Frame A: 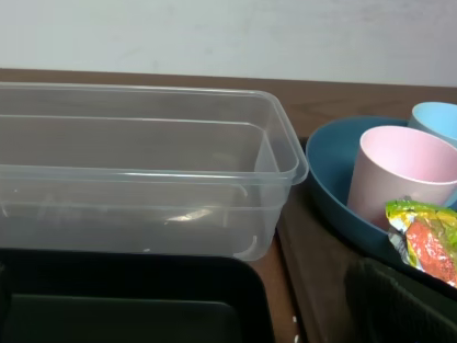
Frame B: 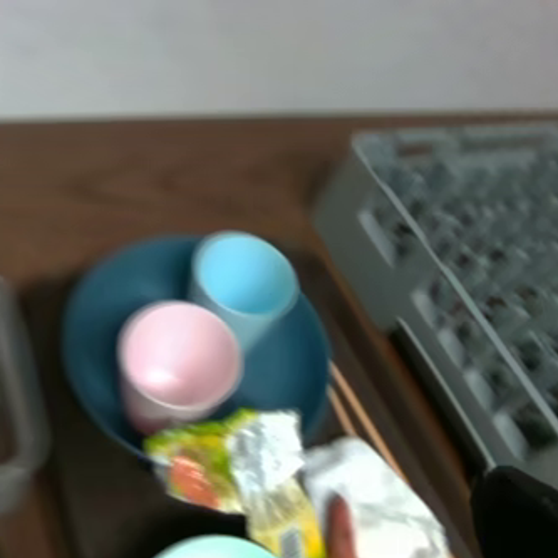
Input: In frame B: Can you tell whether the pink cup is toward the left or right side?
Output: Left
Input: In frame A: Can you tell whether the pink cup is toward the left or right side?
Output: Right
